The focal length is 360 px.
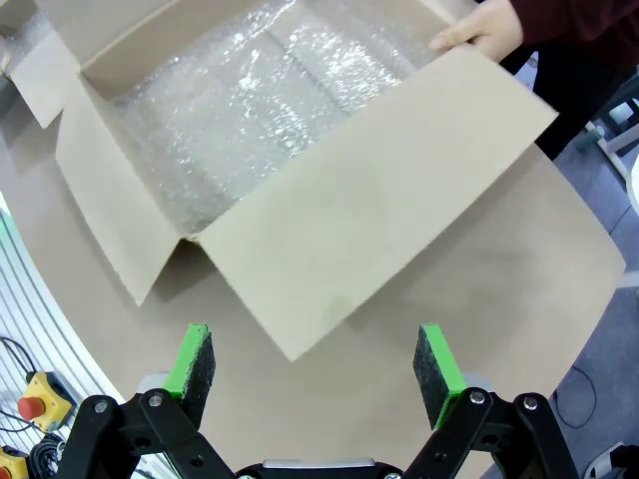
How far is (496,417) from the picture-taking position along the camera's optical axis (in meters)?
0.090

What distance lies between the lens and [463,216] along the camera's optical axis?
1.303ft

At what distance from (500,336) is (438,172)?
22.2cm

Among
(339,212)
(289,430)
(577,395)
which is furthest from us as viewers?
(577,395)

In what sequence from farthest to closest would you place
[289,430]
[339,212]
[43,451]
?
1. [43,451]
2. [289,430]
3. [339,212]

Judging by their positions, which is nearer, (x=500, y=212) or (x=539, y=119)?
(x=539, y=119)

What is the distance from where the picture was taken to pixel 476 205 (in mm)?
399

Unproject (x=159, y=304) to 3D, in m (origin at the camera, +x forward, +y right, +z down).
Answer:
(0.369, -0.178, 0.064)

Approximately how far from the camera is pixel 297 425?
353mm

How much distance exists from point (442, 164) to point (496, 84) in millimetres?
114

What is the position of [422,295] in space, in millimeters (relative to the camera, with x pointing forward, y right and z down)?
(380, 112, 54)

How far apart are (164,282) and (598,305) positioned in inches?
21.72

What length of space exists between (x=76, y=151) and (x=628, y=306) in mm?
1827

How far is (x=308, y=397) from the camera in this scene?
0.359m

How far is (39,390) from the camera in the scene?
426 millimetres

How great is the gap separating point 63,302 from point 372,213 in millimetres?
381

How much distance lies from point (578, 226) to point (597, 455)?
1400 mm

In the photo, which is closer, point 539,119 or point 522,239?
point 539,119

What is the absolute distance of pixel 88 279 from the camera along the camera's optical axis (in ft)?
1.215

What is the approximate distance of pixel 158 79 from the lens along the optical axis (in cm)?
40.9

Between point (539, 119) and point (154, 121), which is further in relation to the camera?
point (154, 121)

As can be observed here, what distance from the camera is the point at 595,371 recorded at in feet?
3.528

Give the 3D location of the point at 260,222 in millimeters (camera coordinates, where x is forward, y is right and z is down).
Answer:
(288, -48, -20)
